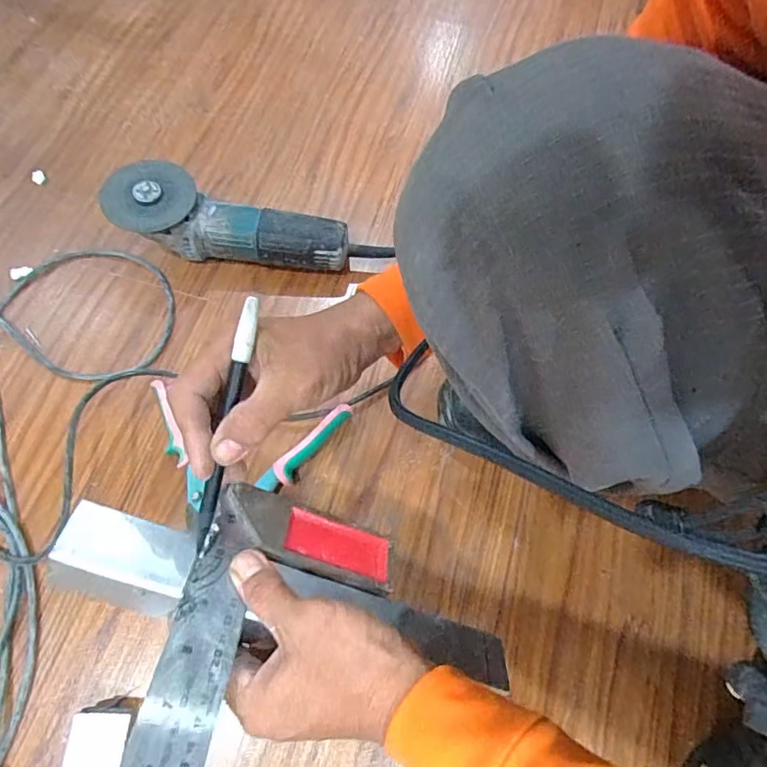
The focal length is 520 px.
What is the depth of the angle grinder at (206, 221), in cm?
60.3
